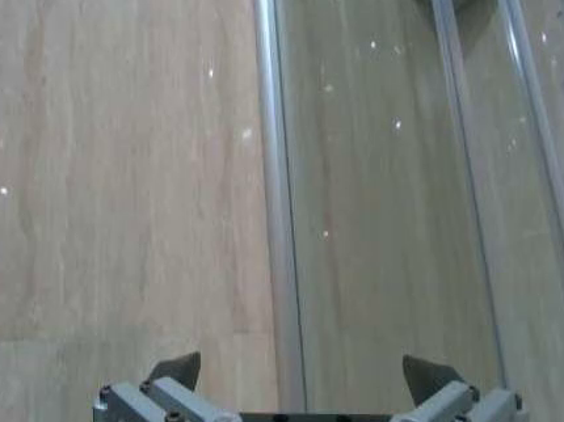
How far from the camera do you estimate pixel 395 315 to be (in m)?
0.619

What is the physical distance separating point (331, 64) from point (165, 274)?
0.408m

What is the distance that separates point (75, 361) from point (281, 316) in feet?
1.128

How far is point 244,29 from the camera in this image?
91.4cm

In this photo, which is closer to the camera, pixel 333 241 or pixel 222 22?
pixel 333 241

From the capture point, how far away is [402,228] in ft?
2.056

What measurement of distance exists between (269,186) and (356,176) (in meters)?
0.198

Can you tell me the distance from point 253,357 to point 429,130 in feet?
1.323

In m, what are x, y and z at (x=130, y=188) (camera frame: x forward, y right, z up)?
(0.675, -0.240, 0.027)

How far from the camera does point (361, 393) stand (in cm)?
65.4

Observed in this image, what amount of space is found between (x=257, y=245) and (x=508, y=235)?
0.432 meters

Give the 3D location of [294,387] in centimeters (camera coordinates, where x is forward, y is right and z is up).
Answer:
(73.4, 2.2, -23.0)

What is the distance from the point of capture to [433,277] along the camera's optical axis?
57.8cm

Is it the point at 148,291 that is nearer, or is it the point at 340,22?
the point at 148,291

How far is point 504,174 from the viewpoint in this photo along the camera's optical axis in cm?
53.1

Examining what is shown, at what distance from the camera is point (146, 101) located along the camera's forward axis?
72.9cm

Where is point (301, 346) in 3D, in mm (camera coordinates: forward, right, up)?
(753, 34, -181)

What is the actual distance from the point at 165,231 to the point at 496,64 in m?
0.518

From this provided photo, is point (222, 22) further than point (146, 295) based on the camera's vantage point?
Yes

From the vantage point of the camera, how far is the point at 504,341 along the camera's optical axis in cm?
50.2

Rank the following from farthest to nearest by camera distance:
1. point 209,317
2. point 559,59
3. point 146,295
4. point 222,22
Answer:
1. point 559,59
2. point 222,22
3. point 209,317
4. point 146,295

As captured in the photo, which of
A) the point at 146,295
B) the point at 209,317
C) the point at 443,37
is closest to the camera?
the point at 443,37

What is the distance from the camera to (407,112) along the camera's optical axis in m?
0.642
